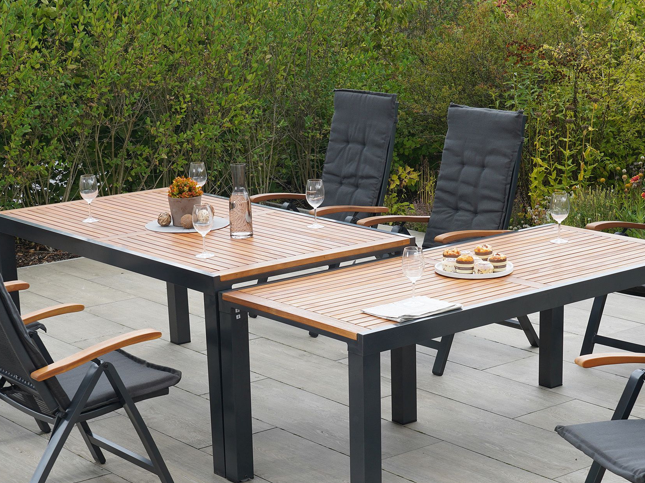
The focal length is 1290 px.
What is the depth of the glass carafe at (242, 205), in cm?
517.9
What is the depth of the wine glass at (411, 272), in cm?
446.2
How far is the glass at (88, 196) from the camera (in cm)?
582.3
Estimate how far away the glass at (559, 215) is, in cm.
553.2
